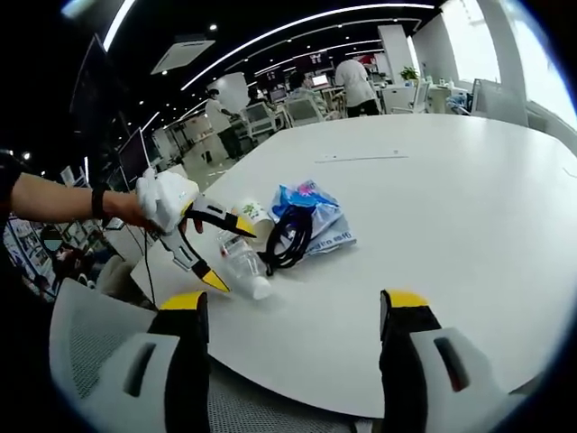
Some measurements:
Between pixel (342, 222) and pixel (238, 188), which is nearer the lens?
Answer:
pixel (342, 222)
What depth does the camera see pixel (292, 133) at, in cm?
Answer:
102 centimetres
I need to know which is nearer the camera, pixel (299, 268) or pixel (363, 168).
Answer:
pixel (299, 268)
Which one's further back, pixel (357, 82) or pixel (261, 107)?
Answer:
pixel (261, 107)
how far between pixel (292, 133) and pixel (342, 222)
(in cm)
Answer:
85 centimetres
